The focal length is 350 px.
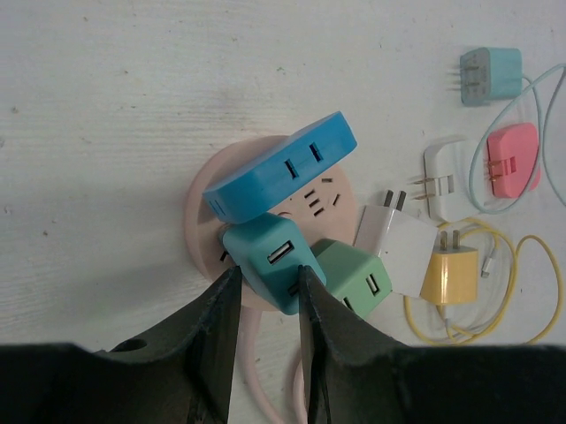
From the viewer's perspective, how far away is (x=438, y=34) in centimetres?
26.9

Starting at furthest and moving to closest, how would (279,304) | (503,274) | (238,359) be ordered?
(503,274), (238,359), (279,304)

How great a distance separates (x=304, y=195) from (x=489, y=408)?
0.168 m

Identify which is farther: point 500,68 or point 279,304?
point 500,68

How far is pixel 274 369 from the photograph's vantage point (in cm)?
23.2

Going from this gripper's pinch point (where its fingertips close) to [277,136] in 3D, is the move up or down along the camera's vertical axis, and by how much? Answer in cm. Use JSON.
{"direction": "up", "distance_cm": 6.9}

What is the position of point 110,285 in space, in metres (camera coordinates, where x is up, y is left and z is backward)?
(-0.037, 0.094, -0.180)

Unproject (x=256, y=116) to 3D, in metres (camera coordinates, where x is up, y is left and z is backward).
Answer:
(0.059, 0.020, -0.207)

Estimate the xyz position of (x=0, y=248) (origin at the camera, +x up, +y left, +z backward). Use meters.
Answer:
(-0.016, 0.133, -0.157)

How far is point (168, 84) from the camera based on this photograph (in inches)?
7.19

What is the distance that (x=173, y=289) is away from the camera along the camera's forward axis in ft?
0.641

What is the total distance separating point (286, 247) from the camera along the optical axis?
14.2 cm

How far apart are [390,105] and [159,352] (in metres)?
0.238

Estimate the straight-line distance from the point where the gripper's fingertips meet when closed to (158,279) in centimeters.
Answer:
7.8

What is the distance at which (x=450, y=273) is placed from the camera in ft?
0.870

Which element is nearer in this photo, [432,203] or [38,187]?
[38,187]

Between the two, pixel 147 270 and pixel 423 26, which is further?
pixel 423 26

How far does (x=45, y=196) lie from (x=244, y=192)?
0.109m

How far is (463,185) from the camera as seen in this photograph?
282 millimetres

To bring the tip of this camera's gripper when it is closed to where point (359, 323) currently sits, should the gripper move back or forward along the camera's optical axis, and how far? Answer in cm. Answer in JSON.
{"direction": "back", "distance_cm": 6.1}

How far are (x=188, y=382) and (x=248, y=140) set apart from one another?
14.8 cm

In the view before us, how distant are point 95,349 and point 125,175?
0.305ft

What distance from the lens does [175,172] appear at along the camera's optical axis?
0.621ft

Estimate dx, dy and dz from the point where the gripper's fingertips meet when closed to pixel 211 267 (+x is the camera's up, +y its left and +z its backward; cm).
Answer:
(-0.3, 3.2, -3.2)

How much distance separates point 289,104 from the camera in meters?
0.217

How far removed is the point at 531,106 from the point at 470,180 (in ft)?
0.445

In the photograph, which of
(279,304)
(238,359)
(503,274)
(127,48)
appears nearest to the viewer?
(279,304)
